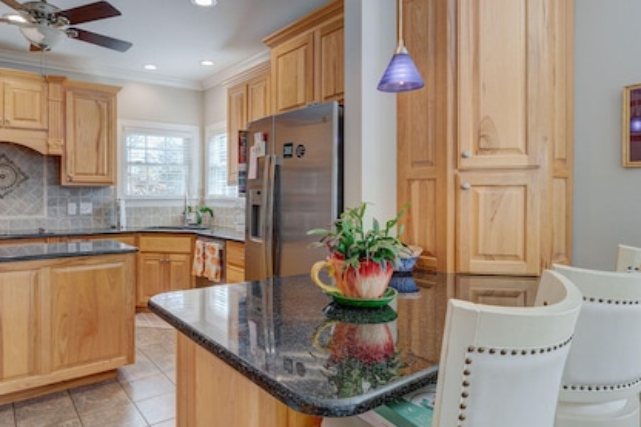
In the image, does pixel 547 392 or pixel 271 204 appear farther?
pixel 271 204

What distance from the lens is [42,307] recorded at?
8.21 feet

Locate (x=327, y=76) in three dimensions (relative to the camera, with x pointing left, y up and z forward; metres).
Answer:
(-0.03, 0.88, 2.82)

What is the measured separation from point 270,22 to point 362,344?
3223 mm

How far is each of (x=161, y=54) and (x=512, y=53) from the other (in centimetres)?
345

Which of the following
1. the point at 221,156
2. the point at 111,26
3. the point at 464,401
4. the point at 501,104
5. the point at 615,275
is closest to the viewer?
the point at 464,401

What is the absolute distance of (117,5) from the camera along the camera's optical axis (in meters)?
3.19

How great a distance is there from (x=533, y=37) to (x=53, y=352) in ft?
10.3

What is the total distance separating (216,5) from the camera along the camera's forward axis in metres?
3.26

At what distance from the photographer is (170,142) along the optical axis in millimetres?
5227

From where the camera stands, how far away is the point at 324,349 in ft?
3.49

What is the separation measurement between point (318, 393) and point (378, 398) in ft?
0.38

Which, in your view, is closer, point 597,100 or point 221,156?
point 597,100

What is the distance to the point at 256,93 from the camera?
4380mm

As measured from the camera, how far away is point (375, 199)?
2.37 metres

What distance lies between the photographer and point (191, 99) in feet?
17.6

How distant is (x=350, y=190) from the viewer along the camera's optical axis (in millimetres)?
2429

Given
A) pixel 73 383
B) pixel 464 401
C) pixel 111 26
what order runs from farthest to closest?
pixel 111 26
pixel 73 383
pixel 464 401

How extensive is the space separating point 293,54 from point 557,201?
1906 mm

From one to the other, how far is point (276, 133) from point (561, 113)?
1.68m

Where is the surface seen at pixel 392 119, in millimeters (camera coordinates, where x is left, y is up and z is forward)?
(-372, 511, 2428)

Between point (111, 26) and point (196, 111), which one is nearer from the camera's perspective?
point (111, 26)

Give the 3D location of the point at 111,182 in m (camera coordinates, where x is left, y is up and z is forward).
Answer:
(2.28, 0.34, 4.53)
